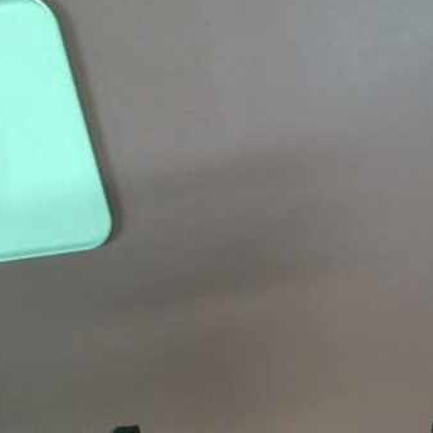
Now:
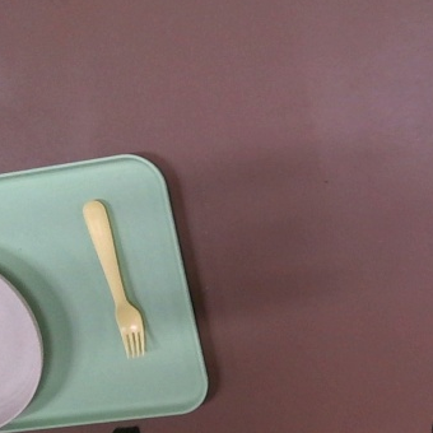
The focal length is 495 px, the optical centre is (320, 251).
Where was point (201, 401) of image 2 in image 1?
[105, 240]
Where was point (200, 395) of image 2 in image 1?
[104, 233]
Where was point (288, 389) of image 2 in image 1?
[184, 228]
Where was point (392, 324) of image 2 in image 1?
[276, 164]
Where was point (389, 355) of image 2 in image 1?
[274, 195]
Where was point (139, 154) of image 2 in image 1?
out of view
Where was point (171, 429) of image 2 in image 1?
[78, 270]
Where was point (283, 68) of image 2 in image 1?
out of view
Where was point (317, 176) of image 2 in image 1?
[201, 18]
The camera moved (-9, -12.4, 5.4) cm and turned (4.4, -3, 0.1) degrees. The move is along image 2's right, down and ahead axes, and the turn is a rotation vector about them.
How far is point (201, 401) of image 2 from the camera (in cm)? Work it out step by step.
In image 1: (105, 240)
Lens distortion: small
With the camera's turn undone = (105, 240) rotated by (-4.4, 3, -0.1) degrees = (135, 278)
Parallax in y = 278 - 401 = -123 px
Pixels from centre = 278 - 251 = 27 px
Depth = (focal length · move down - pixels from centre · move ahead) / parallax = (495 · (-12.4) - 27 · 5.4) / (-123) = (-6138 - 145.8) / (-123) = -6283.8 / (-123) = 51.1 cm
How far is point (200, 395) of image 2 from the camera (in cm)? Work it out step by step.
In image 1: (104, 233)
Lens distortion: small
With the camera's turn undone = (104, 233) rotated by (-4.4, 3, -0.1) degrees = (134, 271)
Parallax in y = 271 - 395 = -124 px
Pixels from centre = 271 - 251 = 20 px
Depth = (focal length · move down - pixels from centre · move ahead) / parallax = (495 · (-12.4) - 20 · 5.4) / (-124) = (-6138 - 108) / (-124) = -6246 / (-124) = 50.4 cm
